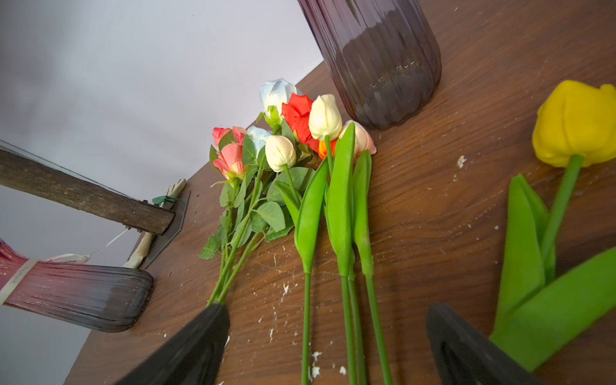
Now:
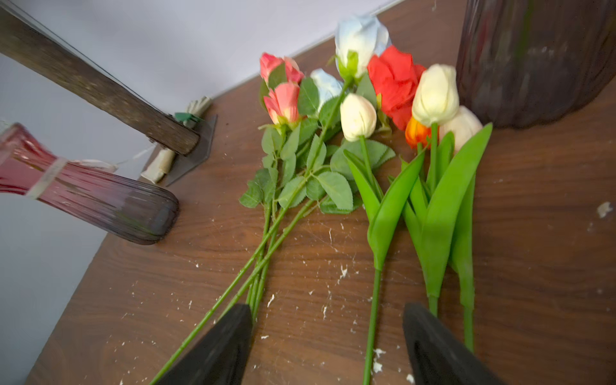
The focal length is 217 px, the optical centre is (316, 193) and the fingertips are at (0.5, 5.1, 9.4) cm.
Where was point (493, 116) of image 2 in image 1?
[374, 121]
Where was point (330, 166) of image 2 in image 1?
[266, 198]
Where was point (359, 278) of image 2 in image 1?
[298, 290]
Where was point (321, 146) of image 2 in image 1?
[259, 184]
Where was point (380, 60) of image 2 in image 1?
[288, 105]
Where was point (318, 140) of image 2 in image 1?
[257, 180]
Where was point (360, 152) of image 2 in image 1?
[285, 178]
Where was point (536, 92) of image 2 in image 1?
[389, 95]
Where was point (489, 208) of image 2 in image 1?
[387, 190]
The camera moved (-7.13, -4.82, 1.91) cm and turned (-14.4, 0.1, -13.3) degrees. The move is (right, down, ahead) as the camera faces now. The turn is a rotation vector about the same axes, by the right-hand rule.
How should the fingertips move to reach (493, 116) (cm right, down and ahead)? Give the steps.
Match in image 1: (374, 121)
Lens distortion: small
Without the rotation = (374, 121) rotated by (14.4, -0.1, 13.3) degrees = (404, 72)
Parallax in x = 404 - 493 = -89 px
Pixels from centre = 404 - 316 = 88 px
Depth = (focal length * move right - pixels from centre * move ahead) / parallax = (217 * (-7.13) - 88 * 1.91) / (-89) = (-1547.21 - 168.08) / (-89) = -1715.29 / (-89) = 19.3 cm
Right of the camera: about 15.7 cm
Down from the camera: about -6.5 cm
Offset = (right, down, depth) - fingertips = (15.7, -6.5, 19.3) - (0.5, 5.1, 9.4) = (15.2, -11.6, 9.9) cm
Between the fingers? no
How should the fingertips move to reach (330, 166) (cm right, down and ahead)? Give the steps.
Match in image 1: (266, 198)
Lens distortion: small
Without the rotation = (266, 198) rotated by (14.4, -0.1, 13.3) degrees = (271, 131)
Parallax in x = 271 - 330 = -59 px
Pixels from centre = 271 - 316 = -45 px
Depth = (focal length * move right - pixels from centre * move ahead) / parallax = (217 * (-7.13) - (-45) * 1.91) / (-59) = (-1547.21 - (-85.95)) / (-59) = -1461.26 / (-59) = 24.8 cm
Right of the camera: about 1.5 cm
Down from the camera: about -2.9 cm
Offset = (right, down, depth) - fingertips = (1.5, -2.9, 24.8) - (0.5, 5.1, 9.4) = (1.0, -8.0, 15.4) cm
Between the fingers? no
